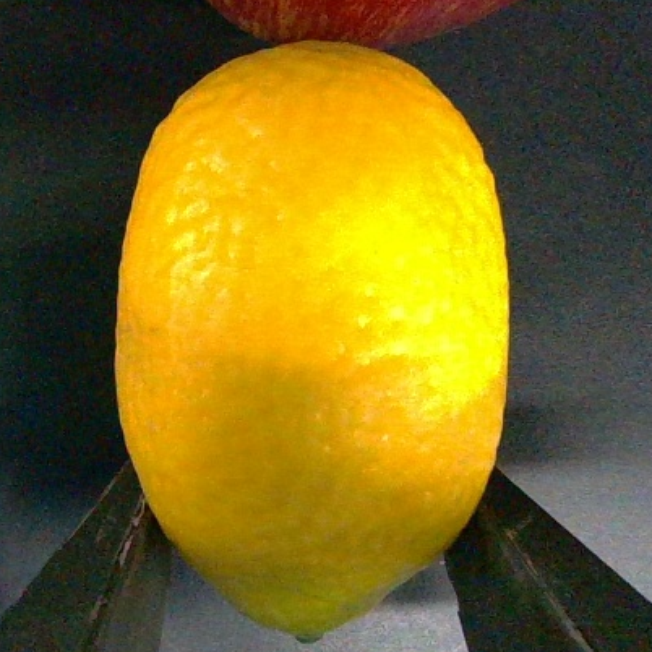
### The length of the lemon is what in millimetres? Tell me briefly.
72 mm end to end.

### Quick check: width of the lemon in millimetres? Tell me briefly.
Approximately 47 mm.

